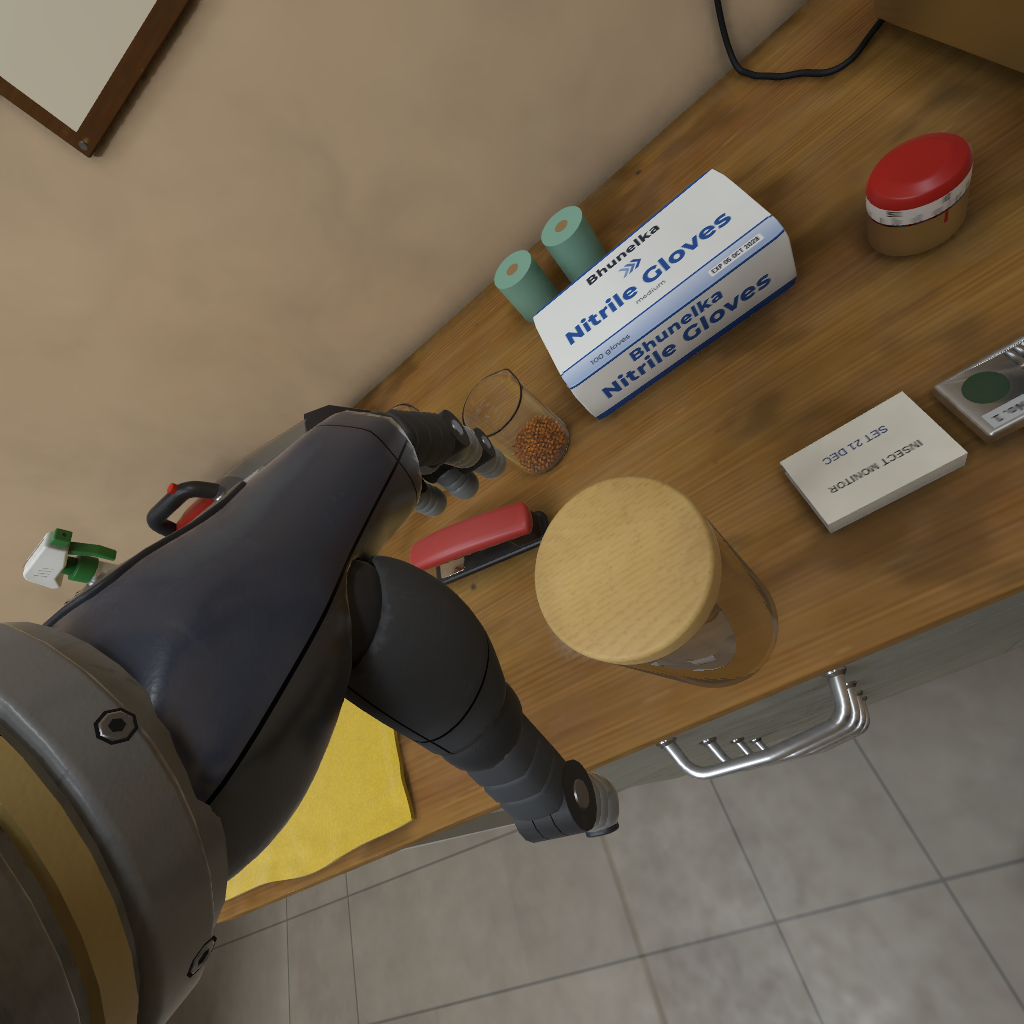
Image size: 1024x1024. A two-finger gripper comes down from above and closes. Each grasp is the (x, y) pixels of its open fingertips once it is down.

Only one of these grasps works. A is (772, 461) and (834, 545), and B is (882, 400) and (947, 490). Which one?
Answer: B

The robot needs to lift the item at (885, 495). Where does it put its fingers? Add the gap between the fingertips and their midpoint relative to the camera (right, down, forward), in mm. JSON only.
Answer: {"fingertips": [[831, 426], [907, 511]], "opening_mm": 83, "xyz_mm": [258, -33, 372]}

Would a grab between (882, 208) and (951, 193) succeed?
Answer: No

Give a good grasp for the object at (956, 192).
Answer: [[850, 215], [990, 177]]

